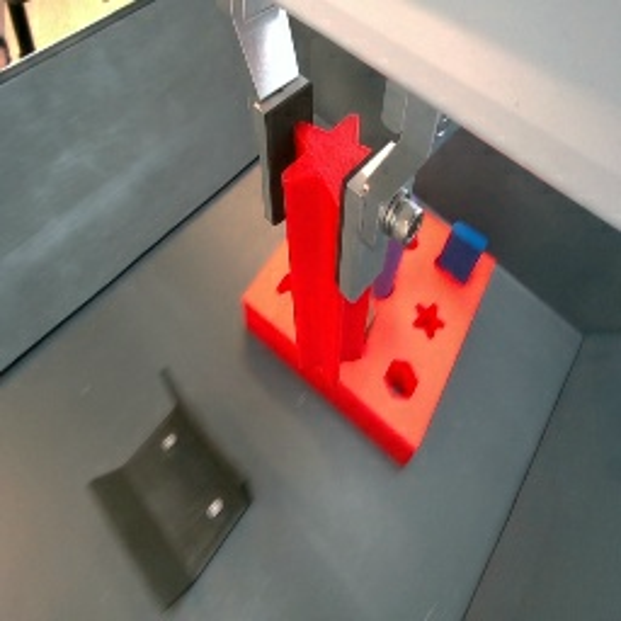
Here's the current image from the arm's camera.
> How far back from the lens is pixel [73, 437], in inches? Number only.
16.4
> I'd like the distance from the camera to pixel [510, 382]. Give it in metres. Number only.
0.471
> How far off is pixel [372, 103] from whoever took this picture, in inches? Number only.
23.0
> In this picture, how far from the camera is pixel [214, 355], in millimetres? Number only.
466
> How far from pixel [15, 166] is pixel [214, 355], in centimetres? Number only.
28.4
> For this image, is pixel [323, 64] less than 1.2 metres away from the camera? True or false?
true
